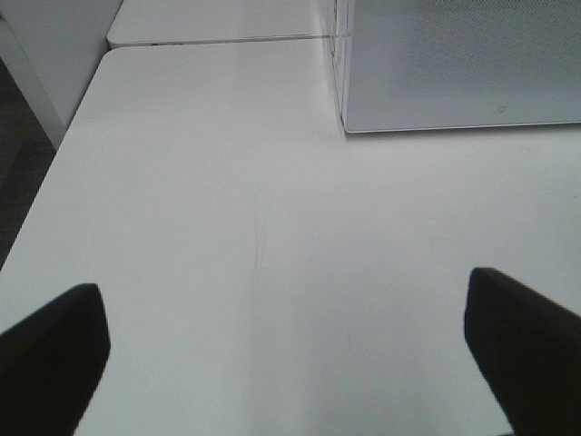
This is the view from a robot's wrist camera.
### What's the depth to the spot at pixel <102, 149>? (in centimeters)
56.7 cm

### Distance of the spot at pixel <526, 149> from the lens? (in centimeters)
52.7 cm

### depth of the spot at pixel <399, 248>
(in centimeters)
44.5 cm

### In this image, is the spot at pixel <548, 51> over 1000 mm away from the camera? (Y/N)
N

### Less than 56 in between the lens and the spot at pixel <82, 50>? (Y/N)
Y

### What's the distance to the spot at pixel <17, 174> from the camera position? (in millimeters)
1538 mm

